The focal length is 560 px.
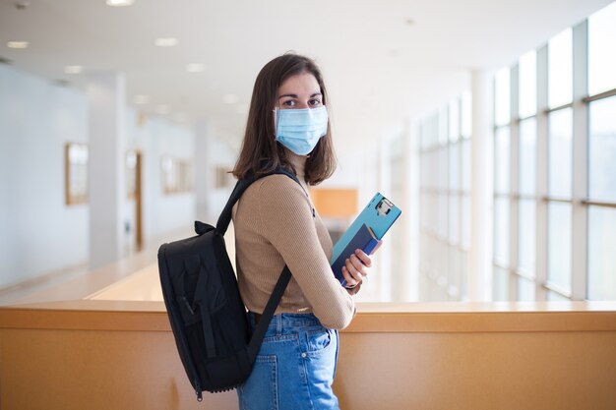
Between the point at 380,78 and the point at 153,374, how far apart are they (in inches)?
334

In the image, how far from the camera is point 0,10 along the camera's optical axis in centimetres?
598

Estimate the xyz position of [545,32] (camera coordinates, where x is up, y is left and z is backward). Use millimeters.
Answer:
(2047, -2825, -6715)

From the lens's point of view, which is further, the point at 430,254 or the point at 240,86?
the point at 430,254

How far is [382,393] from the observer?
2324 mm

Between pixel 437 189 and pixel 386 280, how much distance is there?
10549 millimetres

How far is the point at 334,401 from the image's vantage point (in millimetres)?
1542

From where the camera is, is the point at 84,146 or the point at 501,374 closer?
the point at 501,374

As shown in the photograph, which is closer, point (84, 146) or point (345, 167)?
point (84, 146)

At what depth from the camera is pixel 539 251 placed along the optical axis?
7832mm

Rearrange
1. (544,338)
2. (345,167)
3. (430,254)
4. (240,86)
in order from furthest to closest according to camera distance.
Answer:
(345,167), (430,254), (240,86), (544,338)

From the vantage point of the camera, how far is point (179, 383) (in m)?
2.34

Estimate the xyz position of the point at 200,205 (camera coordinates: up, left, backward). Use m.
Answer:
(0.00, 3.07, -16.11)

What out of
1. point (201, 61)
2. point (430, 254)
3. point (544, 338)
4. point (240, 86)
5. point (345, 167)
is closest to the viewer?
point (544, 338)

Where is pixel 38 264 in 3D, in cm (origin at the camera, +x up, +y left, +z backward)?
(-108, 486, -1020)

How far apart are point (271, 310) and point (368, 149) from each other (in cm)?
2949

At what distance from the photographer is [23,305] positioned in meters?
2.41

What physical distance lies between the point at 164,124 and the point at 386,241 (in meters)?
11.2

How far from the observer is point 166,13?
6.10 m

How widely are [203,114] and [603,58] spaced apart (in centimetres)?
1149

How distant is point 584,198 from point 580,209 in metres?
0.15

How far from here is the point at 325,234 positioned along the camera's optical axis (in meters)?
1.58

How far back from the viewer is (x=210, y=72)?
9.49 meters
